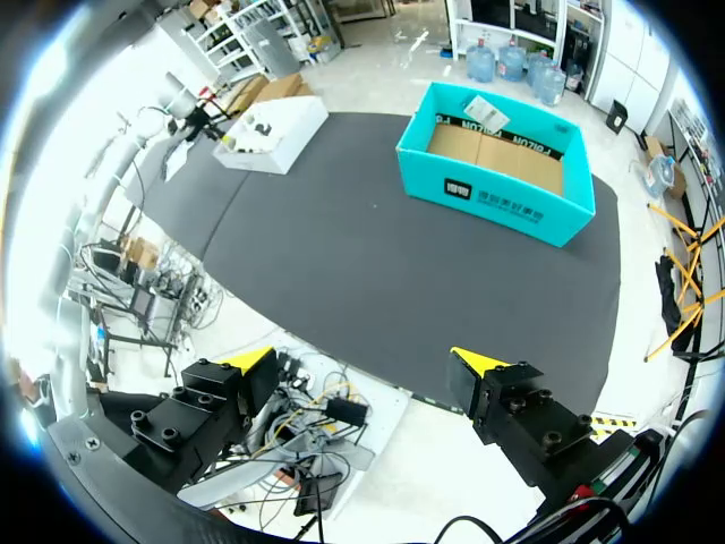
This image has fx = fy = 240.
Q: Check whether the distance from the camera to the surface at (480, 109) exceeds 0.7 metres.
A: no
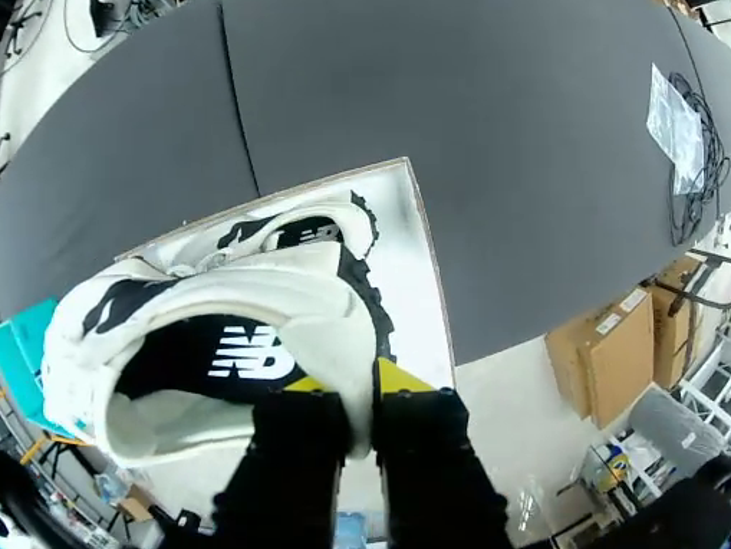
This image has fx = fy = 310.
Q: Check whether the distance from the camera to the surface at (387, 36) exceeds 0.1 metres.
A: yes
